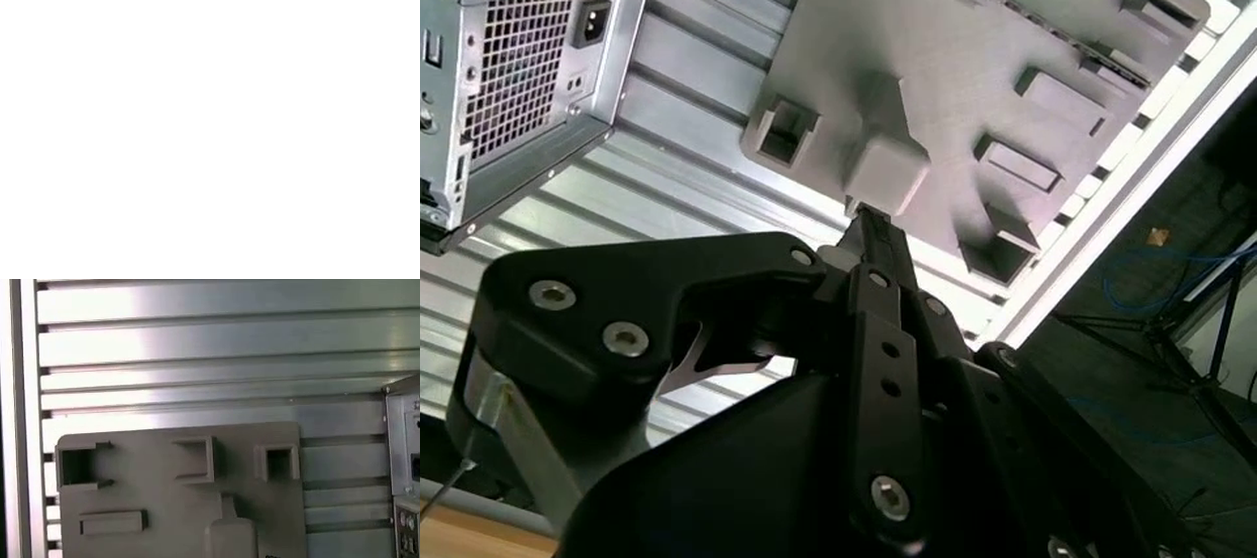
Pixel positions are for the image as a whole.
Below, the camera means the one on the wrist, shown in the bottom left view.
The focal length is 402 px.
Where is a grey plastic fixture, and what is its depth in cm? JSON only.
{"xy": [173, 524], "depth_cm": 35.7}
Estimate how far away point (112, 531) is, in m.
0.35
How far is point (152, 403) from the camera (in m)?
0.37
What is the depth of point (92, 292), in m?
0.37
